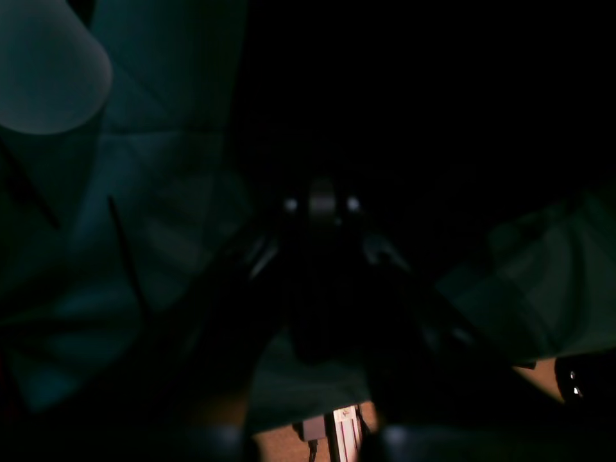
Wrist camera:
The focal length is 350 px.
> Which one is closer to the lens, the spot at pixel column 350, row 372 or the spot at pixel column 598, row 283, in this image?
the spot at pixel column 350, row 372
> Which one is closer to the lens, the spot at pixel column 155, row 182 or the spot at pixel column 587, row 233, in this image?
the spot at pixel column 155, row 182
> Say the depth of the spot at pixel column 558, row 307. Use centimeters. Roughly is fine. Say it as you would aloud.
twenty-seven centimetres
